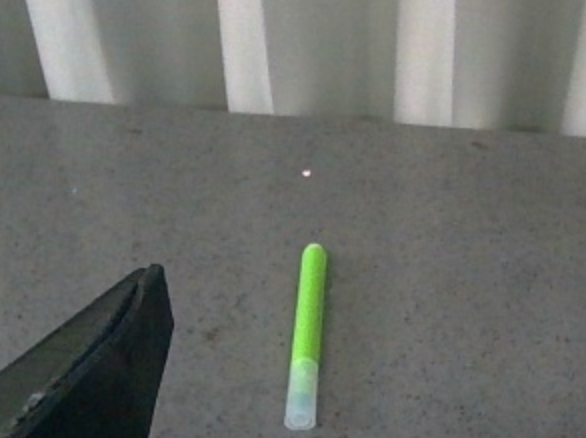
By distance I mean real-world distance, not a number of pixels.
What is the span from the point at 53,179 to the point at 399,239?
266 mm

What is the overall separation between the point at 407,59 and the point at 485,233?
0.556ft

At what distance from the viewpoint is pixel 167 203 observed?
593 mm

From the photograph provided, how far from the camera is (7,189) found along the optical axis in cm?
61.7

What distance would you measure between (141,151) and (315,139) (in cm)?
13.7

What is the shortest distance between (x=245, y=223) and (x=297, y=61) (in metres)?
0.17

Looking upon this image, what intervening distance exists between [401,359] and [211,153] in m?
0.26

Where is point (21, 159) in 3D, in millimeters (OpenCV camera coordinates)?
(-207, -48, 648)

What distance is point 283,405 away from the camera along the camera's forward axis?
442mm

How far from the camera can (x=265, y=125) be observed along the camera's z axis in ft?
2.22

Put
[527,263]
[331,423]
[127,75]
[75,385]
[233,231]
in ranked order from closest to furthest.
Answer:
[75,385] < [331,423] < [527,263] < [233,231] < [127,75]

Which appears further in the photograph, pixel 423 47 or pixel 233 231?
pixel 423 47

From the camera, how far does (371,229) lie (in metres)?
0.56

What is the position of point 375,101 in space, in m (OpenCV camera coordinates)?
(0.073, -0.104, 0.699)

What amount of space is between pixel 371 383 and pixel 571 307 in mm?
138

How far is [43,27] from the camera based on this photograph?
0.68 m

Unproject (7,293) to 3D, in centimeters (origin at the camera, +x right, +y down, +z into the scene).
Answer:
(-17.3, 4.4, 52.7)

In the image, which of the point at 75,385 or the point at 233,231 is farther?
the point at 233,231

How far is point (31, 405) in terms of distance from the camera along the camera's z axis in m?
0.08

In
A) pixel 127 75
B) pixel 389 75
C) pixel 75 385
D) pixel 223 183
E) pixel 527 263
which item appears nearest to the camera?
pixel 75 385

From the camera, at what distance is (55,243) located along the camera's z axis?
0.56 m

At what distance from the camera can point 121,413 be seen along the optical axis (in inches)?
3.64

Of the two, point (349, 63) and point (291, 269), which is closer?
point (291, 269)
